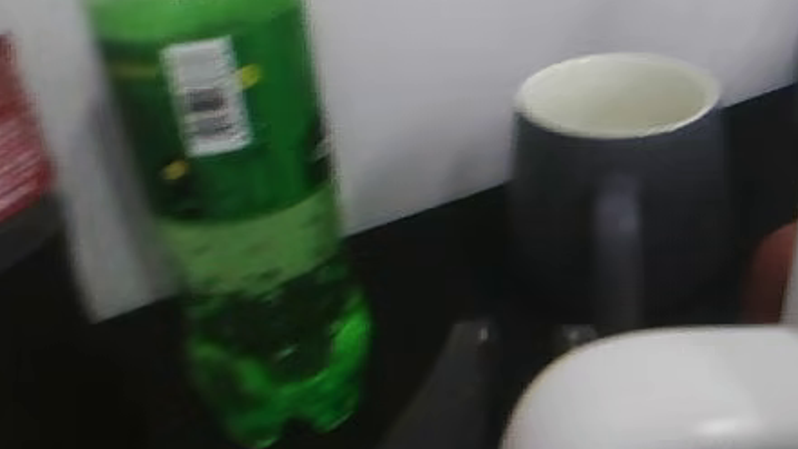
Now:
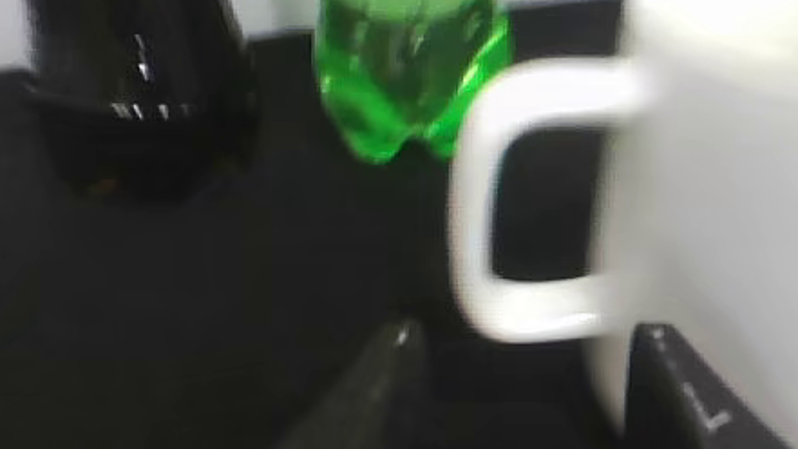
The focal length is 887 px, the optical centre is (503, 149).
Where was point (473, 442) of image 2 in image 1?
out of view
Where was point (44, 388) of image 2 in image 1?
out of view
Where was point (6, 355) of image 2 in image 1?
out of view
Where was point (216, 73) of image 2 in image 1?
[102, 406]
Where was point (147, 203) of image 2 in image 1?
out of view
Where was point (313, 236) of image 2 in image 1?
out of view
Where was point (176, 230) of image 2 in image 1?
out of view
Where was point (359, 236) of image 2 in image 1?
out of view
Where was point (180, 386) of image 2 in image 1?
out of view
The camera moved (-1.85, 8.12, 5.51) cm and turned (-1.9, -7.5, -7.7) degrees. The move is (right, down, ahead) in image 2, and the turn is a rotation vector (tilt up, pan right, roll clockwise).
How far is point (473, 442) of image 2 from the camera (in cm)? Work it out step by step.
In image 1: out of view, so can't triangulate
Estimated depth ≈ 18.0 cm
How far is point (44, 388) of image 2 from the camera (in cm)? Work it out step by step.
In image 1: out of view, so can't triangulate
Estimated depth ≈ 19.3 cm
